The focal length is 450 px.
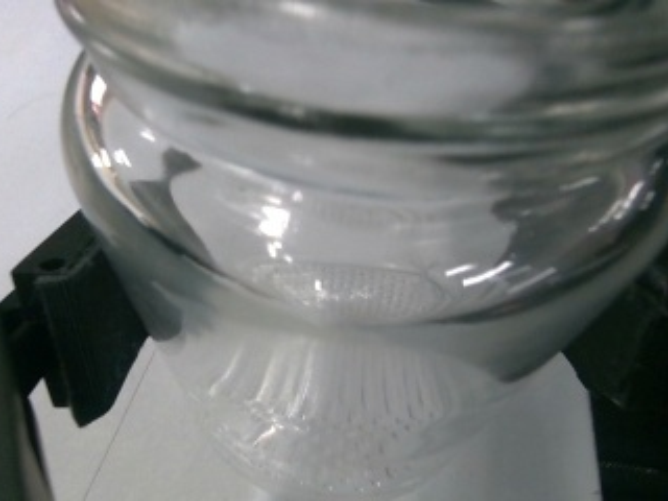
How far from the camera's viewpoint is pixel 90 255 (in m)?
0.07

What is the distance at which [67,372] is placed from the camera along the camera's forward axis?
0.07 m

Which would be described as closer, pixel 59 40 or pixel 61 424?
pixel 61 424

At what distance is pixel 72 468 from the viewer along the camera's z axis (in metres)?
0.18

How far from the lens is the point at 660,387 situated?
0.255 ft

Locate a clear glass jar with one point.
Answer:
[370,261]

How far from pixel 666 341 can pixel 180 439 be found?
17.6 centimetres

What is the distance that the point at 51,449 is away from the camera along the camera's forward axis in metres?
0.18

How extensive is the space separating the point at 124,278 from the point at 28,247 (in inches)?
7.93

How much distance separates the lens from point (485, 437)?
0.20 m

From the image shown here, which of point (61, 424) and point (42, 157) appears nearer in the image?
point (61, 424)

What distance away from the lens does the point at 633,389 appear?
78 mm

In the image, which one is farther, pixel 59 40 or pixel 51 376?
pixel 59 40

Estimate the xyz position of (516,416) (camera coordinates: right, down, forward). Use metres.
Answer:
(0.081, 0.074, 0.206)

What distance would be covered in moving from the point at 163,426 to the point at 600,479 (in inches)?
7.23

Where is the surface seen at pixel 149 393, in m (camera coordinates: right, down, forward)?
(-0.082, 0.064, 0.197)

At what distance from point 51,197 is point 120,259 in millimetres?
223

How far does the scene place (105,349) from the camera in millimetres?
79
